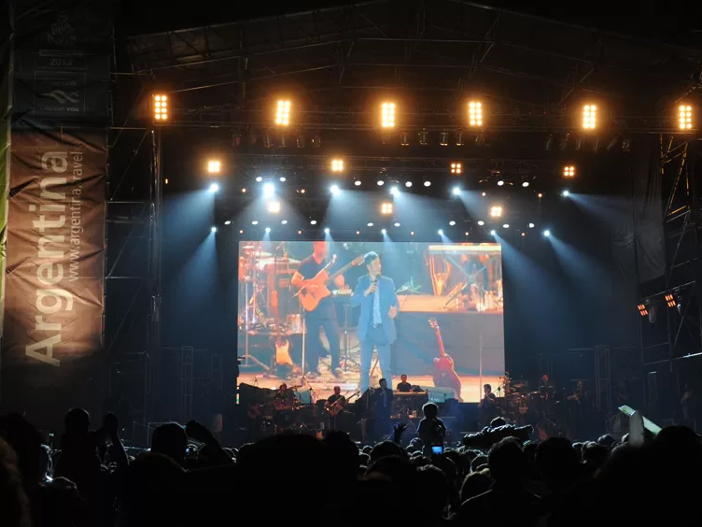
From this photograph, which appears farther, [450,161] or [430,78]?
[450,161]

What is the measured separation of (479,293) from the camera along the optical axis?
2446 centimetres

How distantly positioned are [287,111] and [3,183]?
5.26 meters

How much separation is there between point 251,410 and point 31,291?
8.19 m

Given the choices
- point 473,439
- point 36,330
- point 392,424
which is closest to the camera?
point 473,439

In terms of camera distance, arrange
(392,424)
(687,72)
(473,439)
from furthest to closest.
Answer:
1. (392,424)
2. (687,72)
3. (473,439)

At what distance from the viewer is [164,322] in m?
21.9

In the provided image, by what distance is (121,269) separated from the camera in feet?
57.3

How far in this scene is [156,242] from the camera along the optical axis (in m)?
16.6

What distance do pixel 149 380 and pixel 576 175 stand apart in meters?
12.1

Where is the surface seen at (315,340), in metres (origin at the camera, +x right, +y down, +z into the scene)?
(-0.94, 2.02, 23.49)

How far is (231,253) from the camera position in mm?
23991

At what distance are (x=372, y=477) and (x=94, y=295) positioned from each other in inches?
487

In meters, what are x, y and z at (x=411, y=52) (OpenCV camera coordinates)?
(1.14, -3.97, 16.84)

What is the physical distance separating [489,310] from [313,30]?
10.9 m

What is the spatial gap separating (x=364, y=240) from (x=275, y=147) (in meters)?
7.03

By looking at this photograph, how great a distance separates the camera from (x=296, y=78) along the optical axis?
18.2 m

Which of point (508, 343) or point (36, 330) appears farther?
point (508, 343)

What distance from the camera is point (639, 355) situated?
20.7 meters

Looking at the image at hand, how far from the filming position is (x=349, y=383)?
23.4m

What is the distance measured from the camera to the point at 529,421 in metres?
21.8

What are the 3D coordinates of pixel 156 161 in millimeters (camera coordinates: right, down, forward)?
(-3587, -1886, 16674)
